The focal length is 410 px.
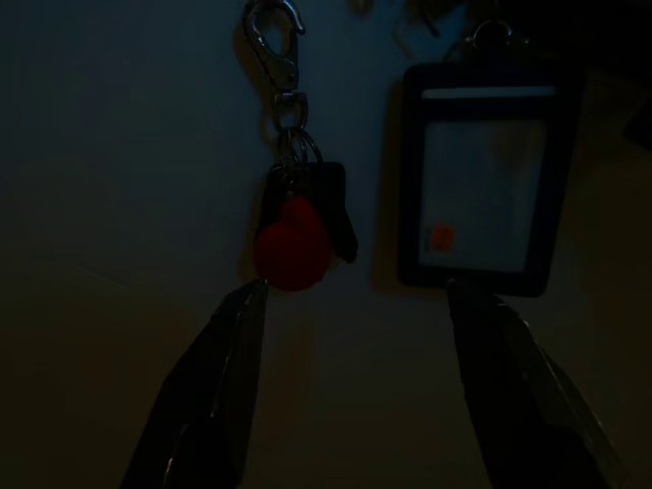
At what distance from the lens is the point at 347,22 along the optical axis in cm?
14.4

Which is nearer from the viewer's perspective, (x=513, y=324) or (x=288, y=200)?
(x=513, y=324)

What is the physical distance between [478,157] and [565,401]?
0.312 ft

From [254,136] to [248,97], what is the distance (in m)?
0.01

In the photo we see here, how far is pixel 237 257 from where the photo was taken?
7.29 inches

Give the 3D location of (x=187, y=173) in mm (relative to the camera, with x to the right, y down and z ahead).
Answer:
(-59, -31, 175)

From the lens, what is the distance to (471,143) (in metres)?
0.14

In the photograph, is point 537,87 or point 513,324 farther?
point 537,87

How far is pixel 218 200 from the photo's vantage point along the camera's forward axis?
17.7cm

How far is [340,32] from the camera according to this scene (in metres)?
0.15

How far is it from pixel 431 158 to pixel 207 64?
92 mm

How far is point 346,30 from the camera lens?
0.14m

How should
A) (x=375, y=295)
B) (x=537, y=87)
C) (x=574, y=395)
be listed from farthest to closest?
(x=375, y=295) → (x=537, y=87) → (x=574, y=395)

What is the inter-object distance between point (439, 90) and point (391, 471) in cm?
19.5

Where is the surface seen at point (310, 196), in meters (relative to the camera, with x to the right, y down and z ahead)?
(-0.006, -0.019, 0.153)

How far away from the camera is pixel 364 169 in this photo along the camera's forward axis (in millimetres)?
163

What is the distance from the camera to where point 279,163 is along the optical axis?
165mm

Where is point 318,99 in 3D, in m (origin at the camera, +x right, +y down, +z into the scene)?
(-0.003, -0.056, 0.156)

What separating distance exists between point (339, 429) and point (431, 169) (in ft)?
0.47

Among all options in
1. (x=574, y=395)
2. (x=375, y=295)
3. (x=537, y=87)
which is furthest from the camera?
(x=375, y=295)

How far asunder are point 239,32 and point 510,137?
104 millimetres

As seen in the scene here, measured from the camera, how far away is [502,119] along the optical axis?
0.444ft

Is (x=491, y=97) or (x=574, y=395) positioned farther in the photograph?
(x=491, y=97)
